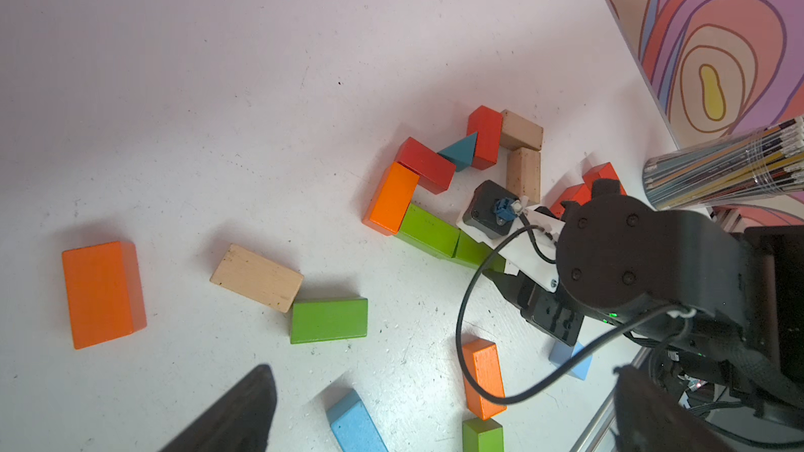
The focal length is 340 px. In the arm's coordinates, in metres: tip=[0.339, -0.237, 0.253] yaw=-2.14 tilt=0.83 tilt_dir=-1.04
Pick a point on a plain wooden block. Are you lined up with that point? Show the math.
Plain wooden block: at (256, 277)
Spot straight below the gripper: (327, 318)
Gap right in the image ≈ -0.054 m
Gap up in the image ≈ 0.030 m
Image right, in the arm's axes = (cos(yaw), sin(yaw)) = (cos(-2.14), sin(-2.14)) = (-0.539, -0.842)
Image up, in the arm's axes = (-sin(yaw), cos(yaw)) = (0.842, -0.539)
Move = gap right × image right + gap up × image up = -0.054 × (-0.539, -0.842) + 0.030 × (0.842, -0.539) = (0.054, 0.029) m
Goal = tip + move = (0.339, -0.237) + (0.054, 0.029) = (0.393, -0.208) m
Distance to move = √(0.054² + 0.029²) = 0.061 m
Lined up (within 0.02 m)? 0.061 ≥ 0.02, so no
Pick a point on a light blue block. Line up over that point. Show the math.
Light blue block: at (351, 423)
Spot straight below the gripper: (327, 318)
Gap right in the image ≈ 0.025 m
Gap up in the image ≈ -0.076 m
Image right, in the arm's axes = (cos(yaw), sin(yaw)) = (cos(-2.14), sin(-2.14)) = (-0.539, -0.842)
Image up, in the arm's axes = (-sin(yaw), cos(yaw)) = (0.842, -0.539)
Move = gap right × image right + gap up × image up = 0.025 × (-0.539, -0.842) + (-0.076) × (0.842, -0.539) = (-0.077, 0.020) m
Goal = tip + move = (0.339, -0.237) + (-0.077, 0.020) = (0.262, -0.217) m
Distance to move = √((-0.077)² + 0.020²) = 0.080 m
Already lined up (within 0.02 m)? 0.080 ≥ 0.02, so no
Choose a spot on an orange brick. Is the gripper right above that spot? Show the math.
Orange brick: at (104, 292)
Spot straight below the gripper: (327, 318)
Gap right in the image ≈ -0.142 m
Gap up in the image ≈ 0.021 m
Image right, in the arm's axes = (cos(yaw), sin(yaw)) = (cos(-2.14), sin(-2.14)) = (-0.539, -0.842)
Image up, in the arm's axes = (-sin(yaw), cos(yaw)) = (0.842, -0.539)
Move = gap right × image right + gap up × image up = -0.142 × (-0.539, -0.842) + 0.021 × (0.842, -0.539) = (0.094, 0.108) m
Goal = tip + move = (0.339, -0.237) + (0.094, 0.108) = (0.433, -0.129) m
Distance to move = √(0.094² + 0.108²) = 0.143 m
Lined up (within 0.02 m)? 0.143 ≥ 0.02, so no
